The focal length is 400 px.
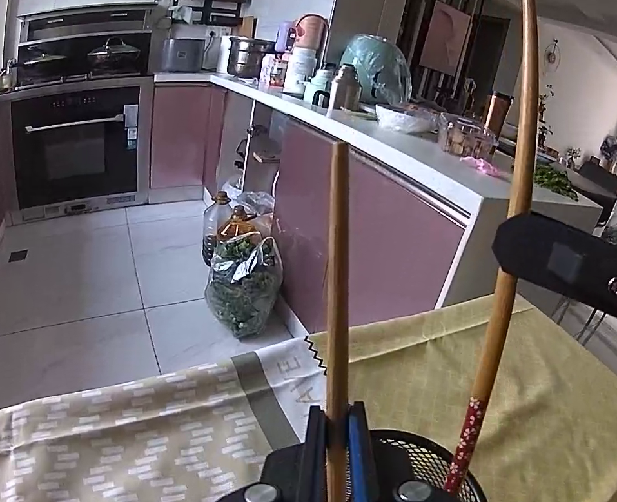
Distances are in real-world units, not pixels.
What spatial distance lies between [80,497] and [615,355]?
3164 mm

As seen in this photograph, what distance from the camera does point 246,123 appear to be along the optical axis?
174.1cm

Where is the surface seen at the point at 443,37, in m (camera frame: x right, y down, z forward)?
(1.213, -2.073, 3.214)

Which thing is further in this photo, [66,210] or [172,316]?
[66,210]

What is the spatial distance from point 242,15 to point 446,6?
1.924m

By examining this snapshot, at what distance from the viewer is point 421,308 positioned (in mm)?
808

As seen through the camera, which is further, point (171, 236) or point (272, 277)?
point (171, 236)

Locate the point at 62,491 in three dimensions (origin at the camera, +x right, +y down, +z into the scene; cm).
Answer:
(-16.7, 14.8, 18.8)

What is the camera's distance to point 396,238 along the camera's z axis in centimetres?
86.7

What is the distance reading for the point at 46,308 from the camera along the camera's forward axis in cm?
137.2

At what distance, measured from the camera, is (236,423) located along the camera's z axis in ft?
0.882

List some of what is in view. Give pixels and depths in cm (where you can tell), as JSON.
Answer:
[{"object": "wooden chopstick", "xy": [336, 297]}, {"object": "black mesh holder", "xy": [434, 478]}, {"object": "pink counter", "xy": [370, 207], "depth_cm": 94.1}]

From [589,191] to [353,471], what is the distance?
2.159m

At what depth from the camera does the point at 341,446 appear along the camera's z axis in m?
0.103

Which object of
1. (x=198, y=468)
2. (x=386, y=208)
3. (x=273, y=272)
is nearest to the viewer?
(x=198, y=468)

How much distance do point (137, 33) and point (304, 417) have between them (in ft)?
8.397

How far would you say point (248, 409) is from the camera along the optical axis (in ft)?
0.925

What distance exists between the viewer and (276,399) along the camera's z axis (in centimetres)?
29.5
